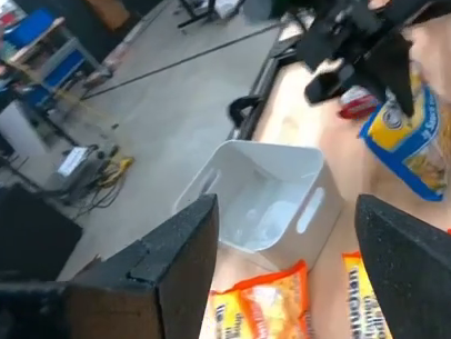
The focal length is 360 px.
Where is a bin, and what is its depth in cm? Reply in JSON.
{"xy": [270, 180], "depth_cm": 54.3}
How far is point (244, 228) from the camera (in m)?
0.514
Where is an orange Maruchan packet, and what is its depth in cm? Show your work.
Position in the image: (260, 309)
Opposite edges: (213, 309), (307, 301)
Size in the image = √((307 - 213)² + (309 - 301)²) = 94 px
Physical size ≈ 10.4 cm
Distance = focal length × physical size / size in the image = 360 × 10.4 / 94 = 39.8 cm
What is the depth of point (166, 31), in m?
5.815
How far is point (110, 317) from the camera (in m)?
0.043
